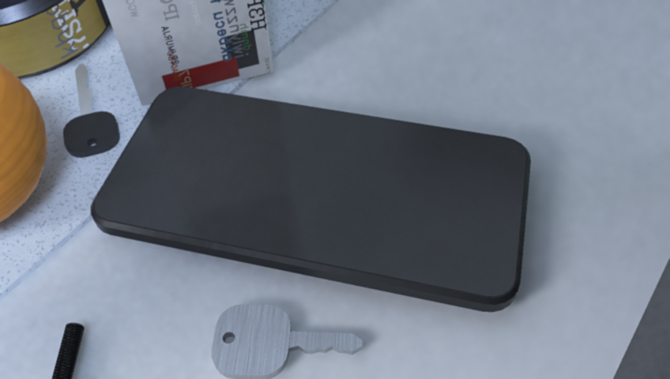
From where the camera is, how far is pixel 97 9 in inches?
11.21

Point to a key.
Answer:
(267,342)

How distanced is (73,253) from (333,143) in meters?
0.102

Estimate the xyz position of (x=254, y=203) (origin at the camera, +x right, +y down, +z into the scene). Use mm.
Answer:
(-28, 5, 224)

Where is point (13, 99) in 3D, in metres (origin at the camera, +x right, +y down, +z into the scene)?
(-0.104, -0.029, 0.207)

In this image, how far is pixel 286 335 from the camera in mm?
200

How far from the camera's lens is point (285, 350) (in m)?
0.197

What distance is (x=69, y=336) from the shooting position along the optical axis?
7.79 inches

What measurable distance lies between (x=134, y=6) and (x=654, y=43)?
22.3 cm

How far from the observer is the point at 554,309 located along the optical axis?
0.677 feet

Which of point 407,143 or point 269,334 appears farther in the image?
point 407,143

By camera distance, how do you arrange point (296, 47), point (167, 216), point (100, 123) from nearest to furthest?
1. point (167, 216)
2. point (100, 123)
3. point (296, 47)

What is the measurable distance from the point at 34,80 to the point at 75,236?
0.296ft

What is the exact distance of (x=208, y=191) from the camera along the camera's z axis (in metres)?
0.227

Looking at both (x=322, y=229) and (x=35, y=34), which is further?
(x=35, y=34)

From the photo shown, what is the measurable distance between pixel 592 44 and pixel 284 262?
0.582 feet

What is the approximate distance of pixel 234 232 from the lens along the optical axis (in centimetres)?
21.6

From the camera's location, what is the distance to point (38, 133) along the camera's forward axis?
8.51 inches
